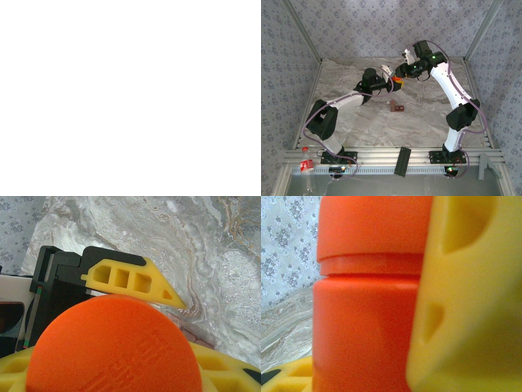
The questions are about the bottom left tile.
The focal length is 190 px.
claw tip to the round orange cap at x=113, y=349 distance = 2.0 in
